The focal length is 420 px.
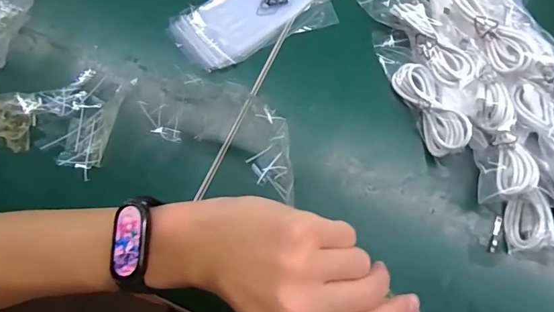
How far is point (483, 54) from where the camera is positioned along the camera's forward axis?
36.0 cm

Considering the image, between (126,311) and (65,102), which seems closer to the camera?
(65,102)

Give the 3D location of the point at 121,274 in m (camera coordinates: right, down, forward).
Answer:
(-0.086, 0.065, 0.246)

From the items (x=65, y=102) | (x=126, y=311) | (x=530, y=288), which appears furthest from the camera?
(x=126, y=311)

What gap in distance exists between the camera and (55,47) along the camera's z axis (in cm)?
42.4

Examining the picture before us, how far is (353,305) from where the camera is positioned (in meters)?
0.223

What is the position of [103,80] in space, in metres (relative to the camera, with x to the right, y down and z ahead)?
(-0.163, -0.072, 0.400)

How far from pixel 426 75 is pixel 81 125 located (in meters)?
0.316

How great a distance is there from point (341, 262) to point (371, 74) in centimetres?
22.2

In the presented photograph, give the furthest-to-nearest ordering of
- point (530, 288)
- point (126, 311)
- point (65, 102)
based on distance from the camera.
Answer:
1. point (126, 311)
2. point (65, 102)
3. point (530, 288)

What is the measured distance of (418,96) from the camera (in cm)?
36.0

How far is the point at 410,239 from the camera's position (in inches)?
13.95

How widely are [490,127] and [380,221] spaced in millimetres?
122

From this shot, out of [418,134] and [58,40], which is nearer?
[418,134]

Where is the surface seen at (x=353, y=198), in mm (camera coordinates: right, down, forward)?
(66, 36, 361)

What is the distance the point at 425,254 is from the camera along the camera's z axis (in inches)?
13.77

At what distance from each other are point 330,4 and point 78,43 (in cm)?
25.9

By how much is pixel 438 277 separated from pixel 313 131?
0.160m

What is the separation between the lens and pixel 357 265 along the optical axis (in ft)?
0.763

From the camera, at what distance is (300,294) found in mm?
206

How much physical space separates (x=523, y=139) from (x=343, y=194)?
0.517 feet

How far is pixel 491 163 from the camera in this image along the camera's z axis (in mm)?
346
